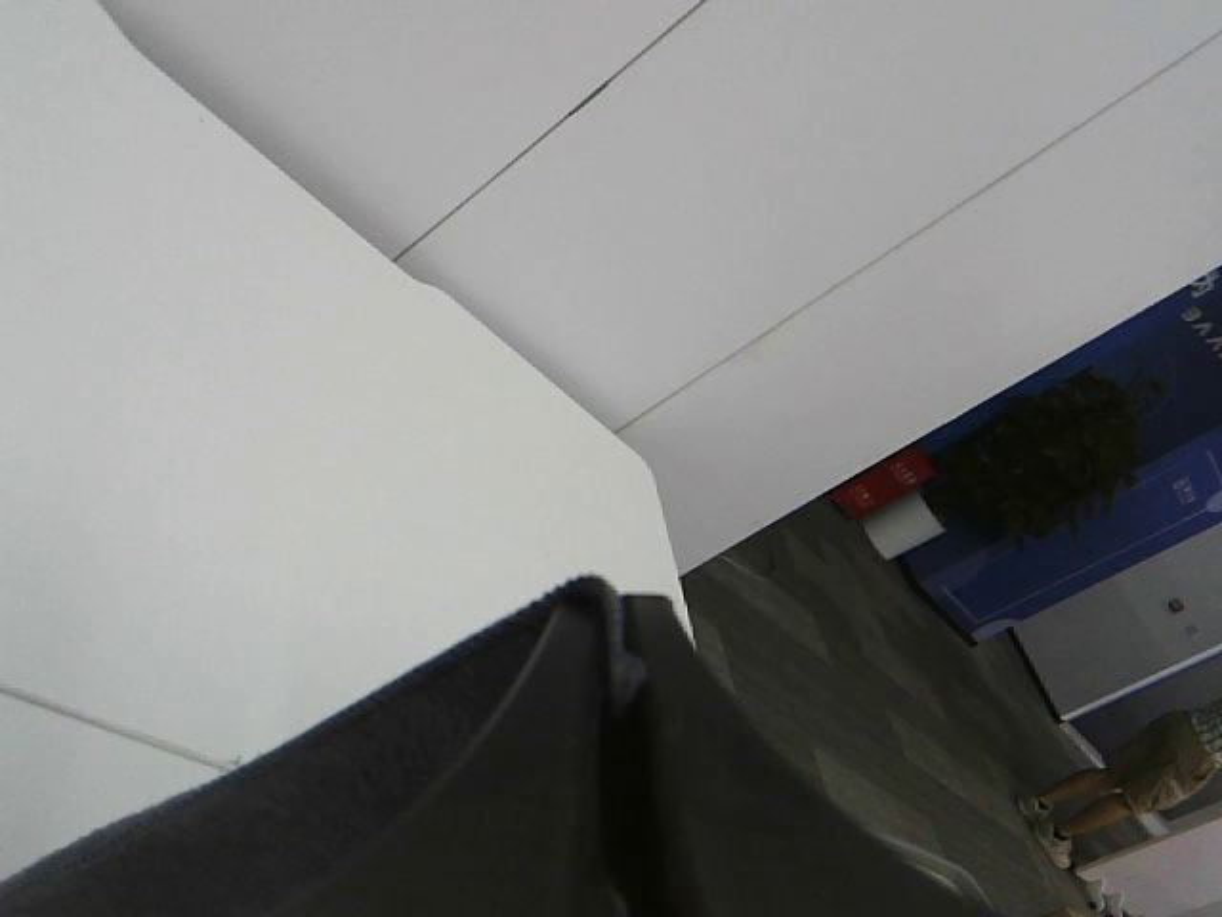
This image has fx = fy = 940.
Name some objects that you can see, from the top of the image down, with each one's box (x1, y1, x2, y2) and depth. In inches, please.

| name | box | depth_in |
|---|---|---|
| green potted plant | [928, 371, 1157, 544] | 192.3 |
| red box | [829, 445, 934, 518] | 198.4 |

